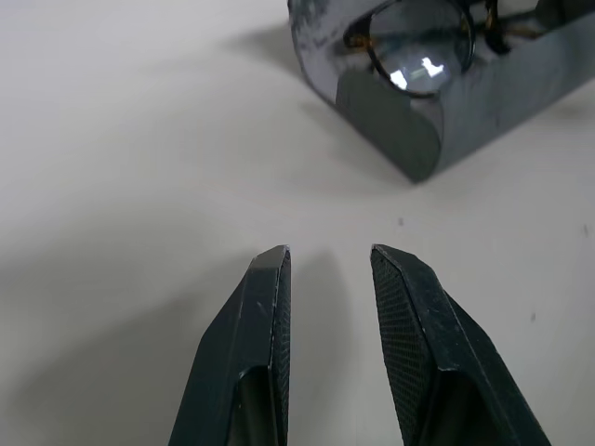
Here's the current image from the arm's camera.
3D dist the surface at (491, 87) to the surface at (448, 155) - 3 centimeters
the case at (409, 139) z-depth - 14 centimeters
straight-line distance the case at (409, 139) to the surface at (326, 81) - 6 centimeters
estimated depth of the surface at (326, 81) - 18 centimeters
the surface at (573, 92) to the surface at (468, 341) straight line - 18 centimeters
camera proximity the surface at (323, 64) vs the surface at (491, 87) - the surface at (491, 87)
